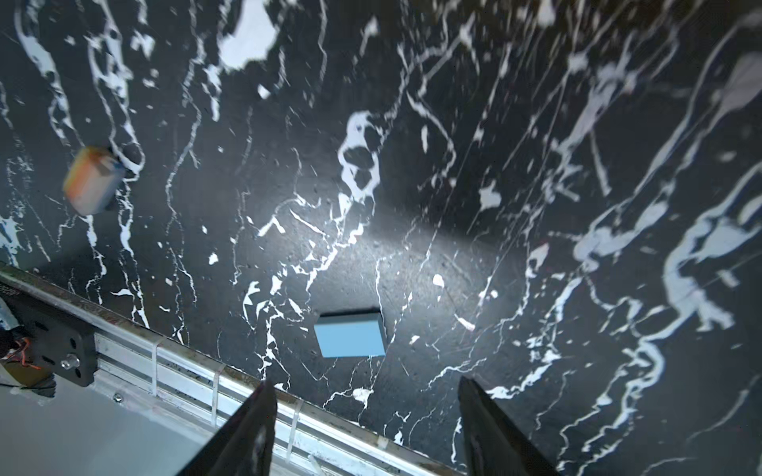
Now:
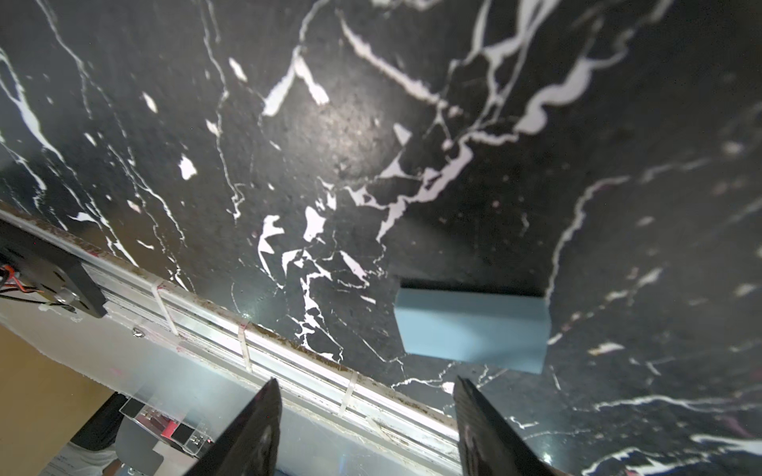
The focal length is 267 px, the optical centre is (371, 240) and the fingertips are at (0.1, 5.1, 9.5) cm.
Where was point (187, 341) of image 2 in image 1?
[163, 401]
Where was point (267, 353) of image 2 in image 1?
[233, 397]
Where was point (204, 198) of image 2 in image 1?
[217, 274]
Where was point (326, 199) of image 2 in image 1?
[282, 271]
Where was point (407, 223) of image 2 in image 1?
[318, 281]
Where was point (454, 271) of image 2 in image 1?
[341, 304]
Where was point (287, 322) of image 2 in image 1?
[253, 359]
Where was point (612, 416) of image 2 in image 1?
[438, 390]
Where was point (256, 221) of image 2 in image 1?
[245, 285]
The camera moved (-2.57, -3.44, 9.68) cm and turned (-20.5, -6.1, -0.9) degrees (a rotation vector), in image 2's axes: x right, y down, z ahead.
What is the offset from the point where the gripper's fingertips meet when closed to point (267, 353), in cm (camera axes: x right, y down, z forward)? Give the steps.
In image 1: (233, 397)
Lens distortion: small
Corrected for the turn = (233, 397) rotated by (20.5, 6.1, 0.9) degrees = (280, 281)
Parallax in y = 281 - 353 = -72 px
Pixels from centre = 281 - 240 = 41 px
Depth = (focal length · move down - pixels from centre · move ahead) / parallax = (267 · (-3.44) - 41 · 9.68) / (-72) = (-918.48 - 396.88) / (-72) = -1315.36 / (-72) = 18.3 cm
Right of the camera ≈ -7.1 cm
Down from the camera ≈ 7.2 cm
From the fingertips = (right, down, depth) - fingertips = (-7.1, 7.2, 18.3) - (0.1, 5.1, 9.5) = (-7.2, 2.1, 8.8) cm
Is that point where the fingertips would close? no
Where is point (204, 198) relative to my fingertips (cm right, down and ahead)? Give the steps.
In image 1: (217, 274)
Lens distortion: small
Corrected for the turn = (217, 274) rotated by (20.5, 6.1, 0.9) degrees = (251, 176)
Parallax in x = 251 - 204 = 47 px
Pixels from centre = 251 - 371 = -120 px
Depth = (focal length · move right - pixels from centre · move ahead) / parallax = (267 · (-2.57) - (-120) · 9.68) / 47 = (-686.19 - (-1161.6)) / 47 = 475.41 / 47 = 10.1 cm
Right of the camera = (x - centre x) · depth / focal length = (204 - 371) · 10.1 / 267 = -6.3 cm
Down from the camera = (y - centre y) · depth / focal length = (198 - 240) · 10.1 / 267 = -1.6 cm
From the fingertips = (right, down, depth) - fingertips = (-6.3, -1.6, 10.1) - (0.1, 5.1, 9.5) = (-6.4, -6.7, 0.6) cm
Is that point where the fingertips would close? no
